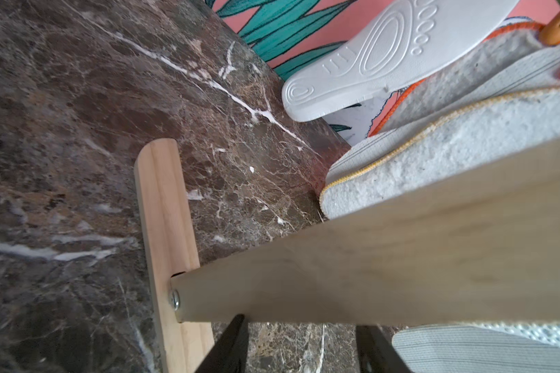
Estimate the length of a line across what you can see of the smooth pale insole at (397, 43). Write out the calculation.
Real span ≈ 7.4 cm
Edge pixels: (379, 14), (420, 79)
Apparent span = √((420 - 379)² + (79 - 14)²) = 77 px
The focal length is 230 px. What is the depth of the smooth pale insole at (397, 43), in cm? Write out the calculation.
Distance = focal length × real span / apparent span = 230 × 7.4 / 77 = 22.1 cm
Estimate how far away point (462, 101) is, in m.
0.191
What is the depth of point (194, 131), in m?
0.217
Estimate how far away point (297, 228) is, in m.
0.269
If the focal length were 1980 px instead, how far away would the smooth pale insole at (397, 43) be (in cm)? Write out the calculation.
Distance = focal length × real span / apparent span = 1980 × 7.4 / 77 = 190.3 cm
